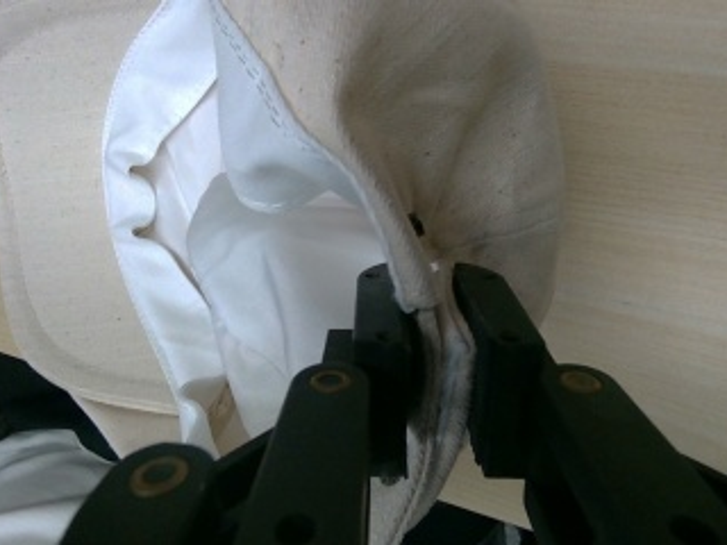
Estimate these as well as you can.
What depth would a depth sensor at the camera report for the surface at [487, 393], in mm? Roughly is fine. Reply in plain English. The surface at [487, 393] sits 79 mm from the camera.
Report the depth value at the surface at [682, 284]. [mm] Roughly is fine. Reply in plain English. The range from the camera to the surface at [682, 284] is 169 mm.
At what distance from the camera does the surface at [694, 44] appear, in mm? Roughly is fine. Reply in plain English. The surface at [694, 44] is at a depth of 148 mm.
Can you tell how far the surface at [689, 194] is from the camera, in mm? Roughly is fine. Reply in plain English. The distance from the camera to the surface at [689, 194] is 160 mm.
